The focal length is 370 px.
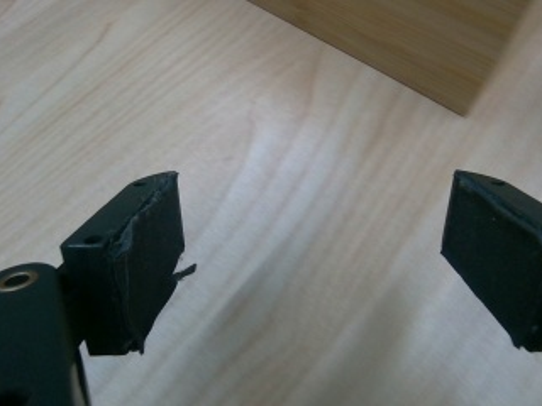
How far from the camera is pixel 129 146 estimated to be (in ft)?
0.510

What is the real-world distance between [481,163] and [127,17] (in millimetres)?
185

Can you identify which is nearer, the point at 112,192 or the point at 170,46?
the point at 112,192

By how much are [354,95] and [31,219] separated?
5.45 inches

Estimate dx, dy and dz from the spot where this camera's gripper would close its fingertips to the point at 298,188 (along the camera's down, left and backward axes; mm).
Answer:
(-8, 5, -29)

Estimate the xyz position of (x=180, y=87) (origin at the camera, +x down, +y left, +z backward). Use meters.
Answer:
(-0.053, 0.041, -0.169)

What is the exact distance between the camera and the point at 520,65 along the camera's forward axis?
15.9 centimetres

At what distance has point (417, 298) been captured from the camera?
11.7 cm

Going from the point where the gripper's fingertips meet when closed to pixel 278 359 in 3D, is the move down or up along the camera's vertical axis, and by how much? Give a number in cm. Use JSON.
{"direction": "down", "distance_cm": 4.6}

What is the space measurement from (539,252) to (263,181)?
94mm

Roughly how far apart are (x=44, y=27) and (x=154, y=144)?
0.344 feet

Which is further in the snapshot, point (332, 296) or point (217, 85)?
point (217, 85)

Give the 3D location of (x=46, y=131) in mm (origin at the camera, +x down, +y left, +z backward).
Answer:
(-31, 97, -163)

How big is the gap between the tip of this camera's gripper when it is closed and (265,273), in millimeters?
32

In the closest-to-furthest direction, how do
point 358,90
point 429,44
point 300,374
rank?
1. point 300,374
2. point 429,44
3. point 358,90

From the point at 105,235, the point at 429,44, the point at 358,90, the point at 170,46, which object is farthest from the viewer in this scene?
the point at 170,46

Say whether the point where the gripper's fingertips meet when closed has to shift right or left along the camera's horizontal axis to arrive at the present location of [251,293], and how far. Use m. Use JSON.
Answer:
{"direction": "left", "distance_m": 0.022}

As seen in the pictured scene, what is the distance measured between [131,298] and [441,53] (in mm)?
134

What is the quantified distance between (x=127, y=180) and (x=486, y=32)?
0.140 meters

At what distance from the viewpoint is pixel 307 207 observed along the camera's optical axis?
0.136 m

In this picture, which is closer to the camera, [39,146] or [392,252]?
[392,252]

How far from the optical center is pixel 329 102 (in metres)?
0.158

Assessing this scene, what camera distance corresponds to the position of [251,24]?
185 mm

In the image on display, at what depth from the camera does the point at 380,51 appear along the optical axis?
15.5cm

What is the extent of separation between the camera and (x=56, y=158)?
6.13 inches

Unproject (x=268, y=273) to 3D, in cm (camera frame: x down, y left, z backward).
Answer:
(2.4, 0.1, -12.5)

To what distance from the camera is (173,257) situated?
96 mm
